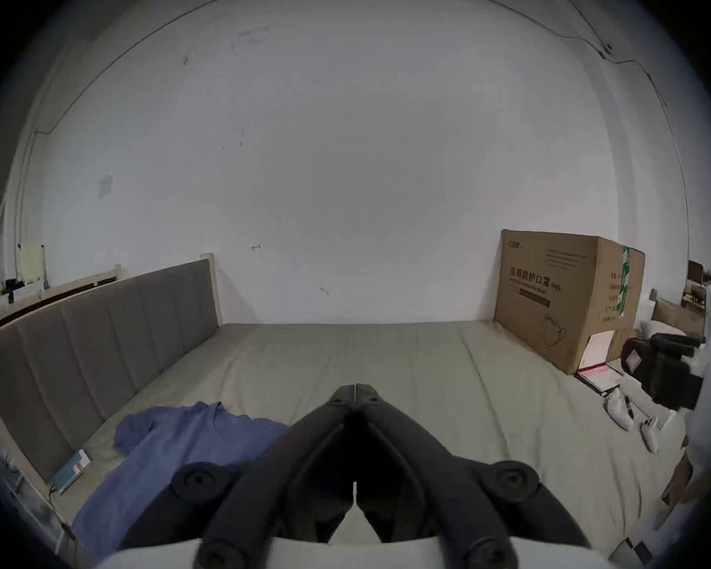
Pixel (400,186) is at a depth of 0.988 metres.
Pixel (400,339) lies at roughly 0.933 metres from the camera.
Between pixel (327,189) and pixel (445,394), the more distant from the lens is pixel (327,189).
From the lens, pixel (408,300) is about 1.101 metres away.
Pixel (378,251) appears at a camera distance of 1.052 metres.
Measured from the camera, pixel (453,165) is 0.959 metres away.
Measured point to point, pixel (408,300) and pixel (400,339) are 0.237 metres apart.
